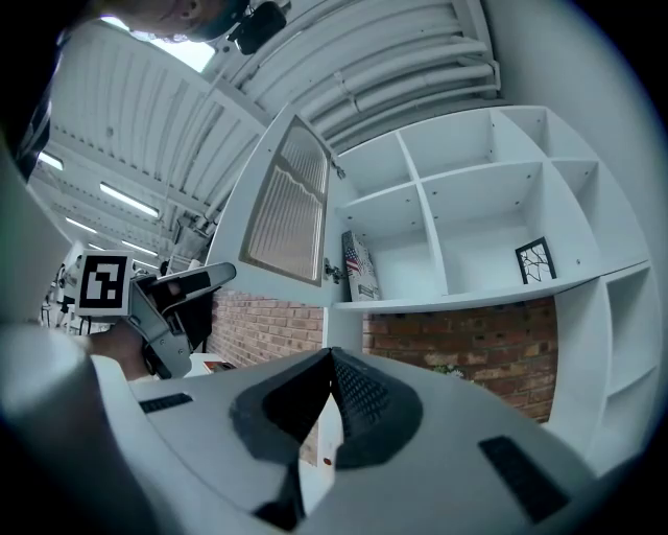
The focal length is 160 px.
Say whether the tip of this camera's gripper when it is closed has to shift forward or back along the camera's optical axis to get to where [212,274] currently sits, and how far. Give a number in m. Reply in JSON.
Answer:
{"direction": "forward", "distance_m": 0.056}

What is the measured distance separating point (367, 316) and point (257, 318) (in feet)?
2.741

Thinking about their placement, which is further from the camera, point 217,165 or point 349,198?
point 217,165

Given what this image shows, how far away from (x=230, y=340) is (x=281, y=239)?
4.625ft

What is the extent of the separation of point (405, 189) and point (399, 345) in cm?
53.6

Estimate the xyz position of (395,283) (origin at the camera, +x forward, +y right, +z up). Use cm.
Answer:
(55.5, 22.4, -5.0)

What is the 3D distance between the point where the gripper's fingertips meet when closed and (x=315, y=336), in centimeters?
71.0

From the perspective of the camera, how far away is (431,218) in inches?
12.60

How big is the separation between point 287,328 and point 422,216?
2.853 feet

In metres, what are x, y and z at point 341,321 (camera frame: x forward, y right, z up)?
(0.455, 0.023, -0.152)

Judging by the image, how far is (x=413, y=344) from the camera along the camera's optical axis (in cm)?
51.5

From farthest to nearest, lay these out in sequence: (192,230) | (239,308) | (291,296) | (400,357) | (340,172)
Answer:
(192,230)
(239,308)
(340,172)
(400,357)
(291,296)

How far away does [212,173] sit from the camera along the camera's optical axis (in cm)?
157.5

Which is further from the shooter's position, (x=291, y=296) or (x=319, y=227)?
(x=319, y=227)

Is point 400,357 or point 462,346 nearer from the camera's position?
point 462,346

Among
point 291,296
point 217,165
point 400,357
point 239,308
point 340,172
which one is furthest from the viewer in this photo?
point 217,165

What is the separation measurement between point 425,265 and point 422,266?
12mm

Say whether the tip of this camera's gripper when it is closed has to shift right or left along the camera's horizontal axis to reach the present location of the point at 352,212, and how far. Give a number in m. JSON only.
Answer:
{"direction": "right", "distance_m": 0.067}

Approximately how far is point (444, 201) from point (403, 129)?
333 millimetres

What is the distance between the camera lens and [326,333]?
39.2cm

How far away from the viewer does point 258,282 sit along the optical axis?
259mm

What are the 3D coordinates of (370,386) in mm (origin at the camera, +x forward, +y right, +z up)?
(67, 18, -57)

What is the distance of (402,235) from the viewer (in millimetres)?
590

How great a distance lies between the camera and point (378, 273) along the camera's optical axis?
601mm

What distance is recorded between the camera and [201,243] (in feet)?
8.602

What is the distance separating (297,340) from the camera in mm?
807

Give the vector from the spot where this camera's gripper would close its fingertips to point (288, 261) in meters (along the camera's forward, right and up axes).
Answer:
(0.216, -0.088, 0.071)
